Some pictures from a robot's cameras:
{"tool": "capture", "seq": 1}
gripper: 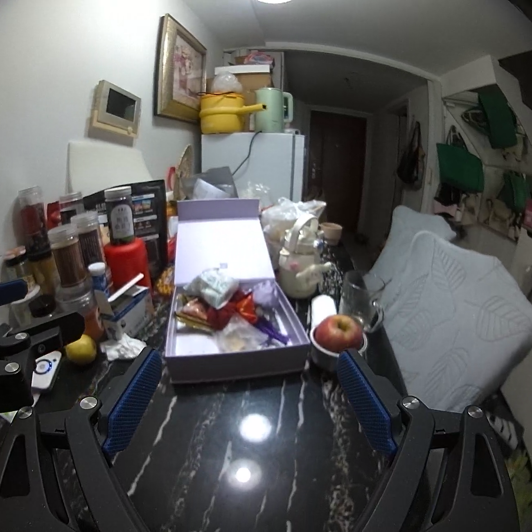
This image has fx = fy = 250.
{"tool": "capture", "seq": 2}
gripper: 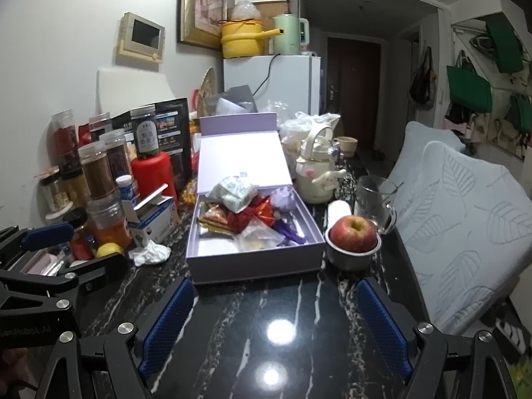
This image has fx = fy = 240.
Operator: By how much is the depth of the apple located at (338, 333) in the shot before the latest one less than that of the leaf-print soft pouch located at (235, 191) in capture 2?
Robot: 10.5 cm.
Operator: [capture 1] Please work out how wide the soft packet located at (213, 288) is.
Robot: 7.9 cm.
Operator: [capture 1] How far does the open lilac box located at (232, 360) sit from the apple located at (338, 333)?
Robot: 16.5 cm.
